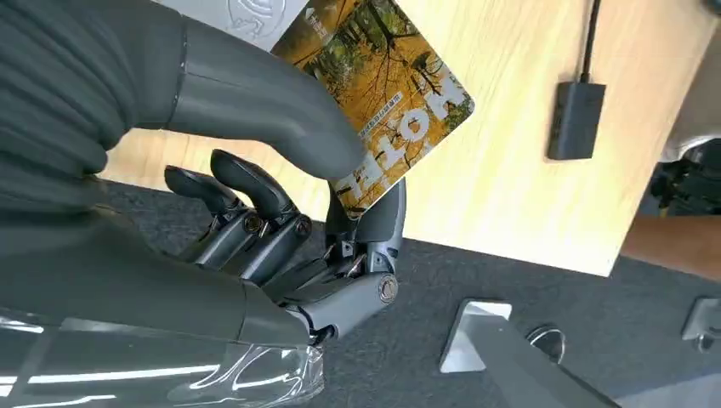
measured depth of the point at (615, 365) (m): 2.31
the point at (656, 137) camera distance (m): 0.42
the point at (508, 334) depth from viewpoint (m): 1.47
